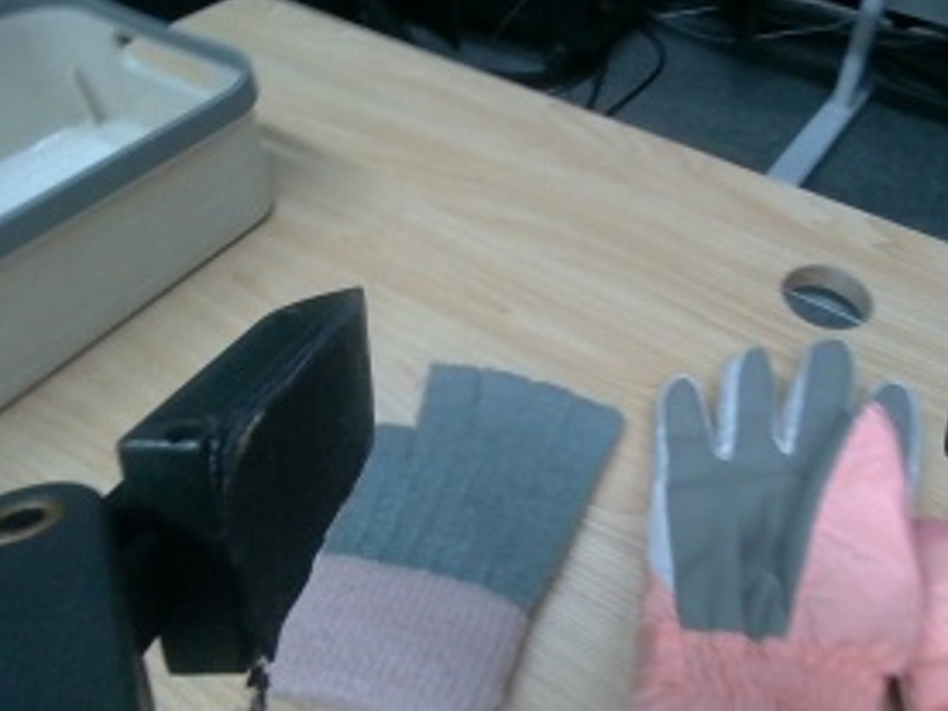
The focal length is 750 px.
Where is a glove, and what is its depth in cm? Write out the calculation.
Location: (781, 599)
Endpoints: (650, 527), (908, 527)
Size in pixels = 908 − 650 = 258 px
Physical size ≈ 9.1 cm
Distance = focal length × physical size ÷ size in pixels = 750 × 9.1 ÷ 258 = 26.5 cm
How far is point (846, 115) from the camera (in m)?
1.608
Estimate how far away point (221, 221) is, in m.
0.404
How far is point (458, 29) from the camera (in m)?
1.602
